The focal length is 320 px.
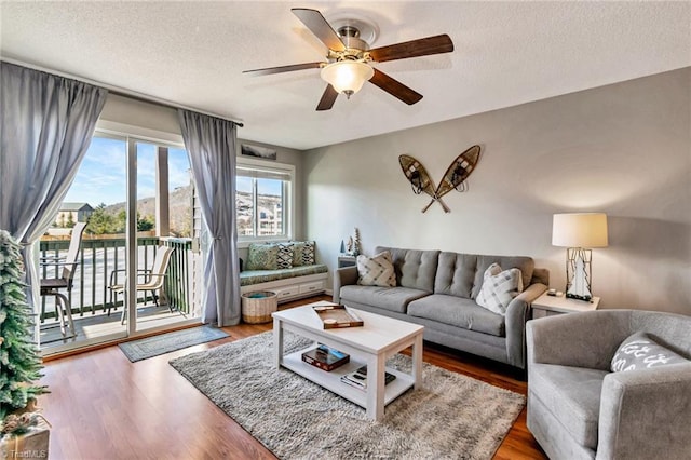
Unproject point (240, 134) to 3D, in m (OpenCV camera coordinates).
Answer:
(-1.50, -1.36, 4.52)

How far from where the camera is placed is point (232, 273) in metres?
3.93

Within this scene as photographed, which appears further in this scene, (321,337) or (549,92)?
(549,92)

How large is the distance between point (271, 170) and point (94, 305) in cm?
292

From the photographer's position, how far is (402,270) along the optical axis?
3.93 meters

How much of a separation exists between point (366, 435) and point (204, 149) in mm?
3315

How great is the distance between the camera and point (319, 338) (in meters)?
2.37

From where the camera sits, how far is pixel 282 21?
6.32 feet

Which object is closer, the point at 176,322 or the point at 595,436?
the point at 595,436

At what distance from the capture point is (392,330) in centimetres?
232

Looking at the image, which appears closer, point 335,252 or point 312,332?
point 312,332

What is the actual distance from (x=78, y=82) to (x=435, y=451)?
3924 mm

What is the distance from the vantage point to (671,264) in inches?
101

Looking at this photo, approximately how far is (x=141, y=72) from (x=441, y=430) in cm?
348

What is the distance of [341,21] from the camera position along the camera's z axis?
6.28 feet

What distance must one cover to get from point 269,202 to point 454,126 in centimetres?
306

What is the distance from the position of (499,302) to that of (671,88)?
2187mm

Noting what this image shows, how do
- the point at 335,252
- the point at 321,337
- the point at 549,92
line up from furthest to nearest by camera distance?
the point at 335,252 > the point at 549,92 > the point at 321,337

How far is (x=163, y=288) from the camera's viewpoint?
4160mm

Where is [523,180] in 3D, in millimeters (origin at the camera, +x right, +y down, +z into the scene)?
(1847, -511, 3301)

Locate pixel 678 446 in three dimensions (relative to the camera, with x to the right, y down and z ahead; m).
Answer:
(1.33, 0.87, 1.27)

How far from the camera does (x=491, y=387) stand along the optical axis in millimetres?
2453

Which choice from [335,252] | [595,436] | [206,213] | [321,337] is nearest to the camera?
[595,436]
